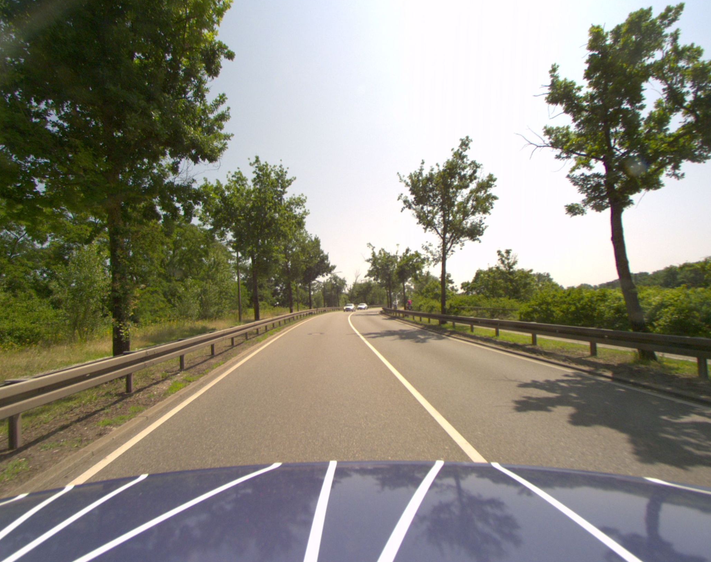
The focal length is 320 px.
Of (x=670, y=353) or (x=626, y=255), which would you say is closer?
(x=670, y=353)

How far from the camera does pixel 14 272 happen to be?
16.0m

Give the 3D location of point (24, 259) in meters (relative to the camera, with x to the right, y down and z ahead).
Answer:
(-20.36, -1.35, 18.03)

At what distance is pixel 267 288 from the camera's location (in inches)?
2330

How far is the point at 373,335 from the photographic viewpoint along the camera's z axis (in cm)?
1533

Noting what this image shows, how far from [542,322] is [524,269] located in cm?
1063

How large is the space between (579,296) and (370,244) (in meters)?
30.7

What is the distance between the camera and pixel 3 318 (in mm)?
12432

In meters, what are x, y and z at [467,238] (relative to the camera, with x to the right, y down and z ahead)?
(6.00, -2.23, 17.80)

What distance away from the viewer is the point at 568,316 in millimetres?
14771

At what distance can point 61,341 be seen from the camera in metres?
14.6

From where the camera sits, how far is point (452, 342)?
12.4 metres

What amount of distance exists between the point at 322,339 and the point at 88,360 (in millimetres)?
8326

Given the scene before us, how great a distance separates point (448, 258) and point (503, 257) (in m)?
7.86

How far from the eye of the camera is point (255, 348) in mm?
11288

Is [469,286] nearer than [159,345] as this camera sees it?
No

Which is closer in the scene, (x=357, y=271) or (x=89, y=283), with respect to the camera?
(x=89, y=283)

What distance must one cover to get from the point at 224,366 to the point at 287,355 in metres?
2.43

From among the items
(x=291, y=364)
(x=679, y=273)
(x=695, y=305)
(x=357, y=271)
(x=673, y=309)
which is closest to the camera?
(x=291, y=364)

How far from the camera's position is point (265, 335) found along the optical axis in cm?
1525

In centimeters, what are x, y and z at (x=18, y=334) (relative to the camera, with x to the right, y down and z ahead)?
(-1450, 227, 1240)

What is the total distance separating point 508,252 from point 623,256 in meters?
17.7

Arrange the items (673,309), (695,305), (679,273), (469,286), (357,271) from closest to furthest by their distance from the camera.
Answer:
(695,305), (673,309), (679,273), (469,286), (357,271)
